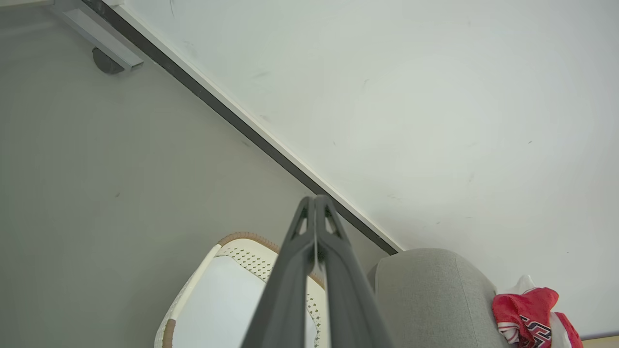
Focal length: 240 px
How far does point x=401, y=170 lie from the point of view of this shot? Depth: 73.2 cm.
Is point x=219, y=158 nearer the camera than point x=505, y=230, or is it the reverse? Point x=219, y=158 is in front.
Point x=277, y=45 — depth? Around 57.0 cm.
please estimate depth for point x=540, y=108 Looks like 53.9 cm.
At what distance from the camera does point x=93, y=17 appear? Point x=93, y=17 sits about 55.5 cm away.
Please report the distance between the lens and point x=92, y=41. Roughly 47.9 cm.
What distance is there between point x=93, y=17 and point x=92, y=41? Roughly 15.7 cm.
